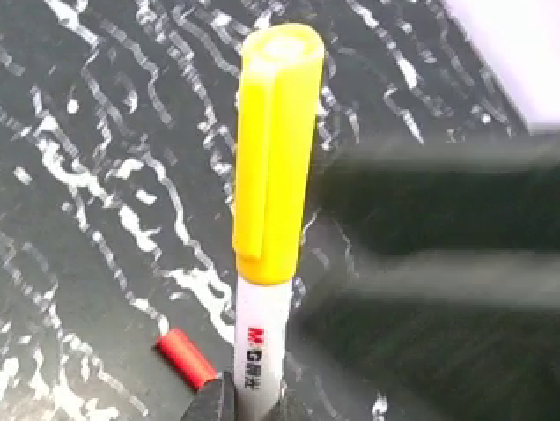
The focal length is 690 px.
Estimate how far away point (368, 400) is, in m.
0.422
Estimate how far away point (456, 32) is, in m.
0.631
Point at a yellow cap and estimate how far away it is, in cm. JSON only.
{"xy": [280, 81], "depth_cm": 9.8}
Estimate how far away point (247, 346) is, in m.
0.131
